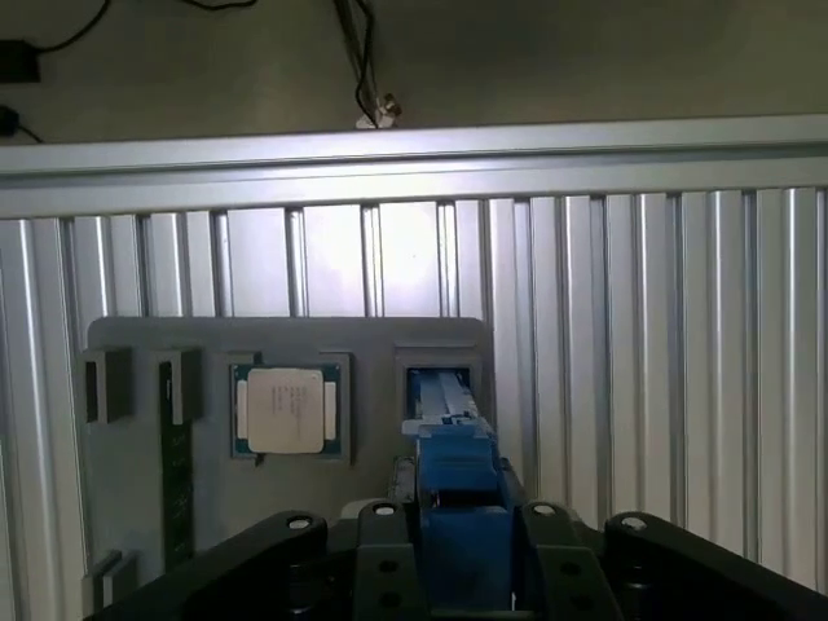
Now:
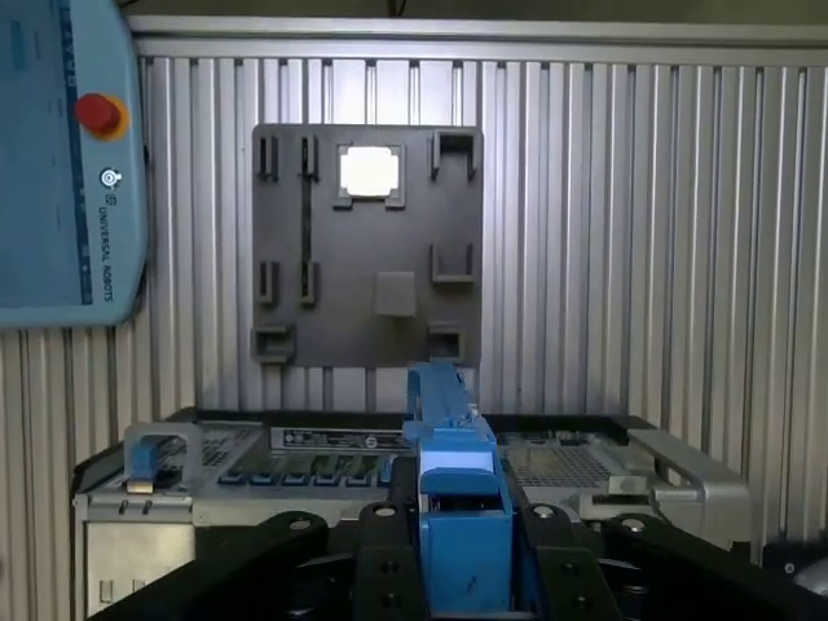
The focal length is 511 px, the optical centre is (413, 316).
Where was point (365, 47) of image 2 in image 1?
[284, 182]
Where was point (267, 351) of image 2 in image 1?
out of view
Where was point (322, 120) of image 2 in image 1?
[218, 309]
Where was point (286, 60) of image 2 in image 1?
[148, 214]
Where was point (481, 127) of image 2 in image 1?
[485, 311]
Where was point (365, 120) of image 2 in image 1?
[290, 307]
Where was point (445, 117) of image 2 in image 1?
[423, 297]
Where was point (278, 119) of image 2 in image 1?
[143, 309]
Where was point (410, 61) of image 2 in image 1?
[361, 204]
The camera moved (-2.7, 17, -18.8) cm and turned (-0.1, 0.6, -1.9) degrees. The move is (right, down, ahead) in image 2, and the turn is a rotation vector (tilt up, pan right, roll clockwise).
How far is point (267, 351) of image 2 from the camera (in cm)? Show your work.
Match in image 1: out of view, so can't triangulate
Depth ~ 44.3 cm
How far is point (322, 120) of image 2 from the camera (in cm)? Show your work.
Match in image 1: (218, 309)
Lens distortion: small
Without the rotation = (218, 309) rotated by (0.1, -0.6, 1.9) degrees = (212, 302)
Parallax in y = 302 - 120 = 182 px
Pixels from centre = 302 - 316 = -14 px
Depth = (focal length * move down - pixels from centre * move ahead) / parallax = (511 * 17 - (-14) * (-18.8)) / 182 = (8687 - 263.2) / 182 = 8423.8 / 182 = 46.3 cm
